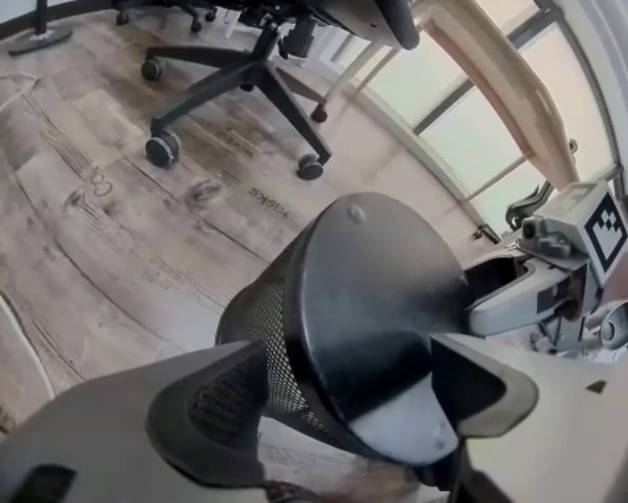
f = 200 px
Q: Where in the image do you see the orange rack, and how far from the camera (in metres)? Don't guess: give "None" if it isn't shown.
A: None
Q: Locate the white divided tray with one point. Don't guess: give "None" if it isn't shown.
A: None
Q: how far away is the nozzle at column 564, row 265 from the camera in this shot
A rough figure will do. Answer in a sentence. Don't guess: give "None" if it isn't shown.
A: None
Q: What is the distance between the wastebasket at column 356, row 300 and the spot at pixel column 453, row 395, measured point to point? A rough figure will do. Answer in a sentence. Don't guess: give "None" if it isn't shown.
A: My estimate is 0.07 m.
Q: Could you figure out which of the spot at pixel column 383, row 124 and the spot at pixel column 181, row 329 is farther away? Answer in a sentence.
A: The spot at pixel column 383, row 124 lies farther out.
